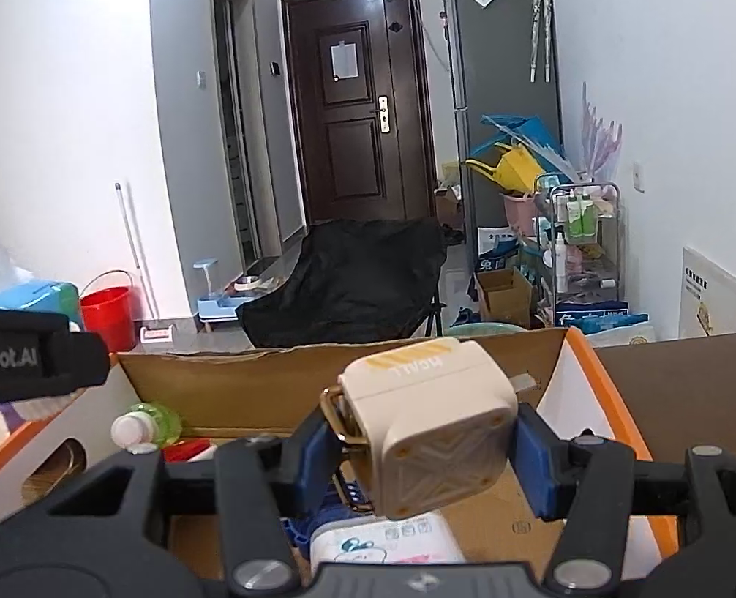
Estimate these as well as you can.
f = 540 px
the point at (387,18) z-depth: 4.12 metres
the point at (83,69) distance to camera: 2.39 metres
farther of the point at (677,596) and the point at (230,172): the point at (230,172)
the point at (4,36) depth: 2.38 metres
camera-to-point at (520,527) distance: 0.26 metres
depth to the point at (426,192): 4.55 metres
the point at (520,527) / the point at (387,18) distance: 4.57 metres
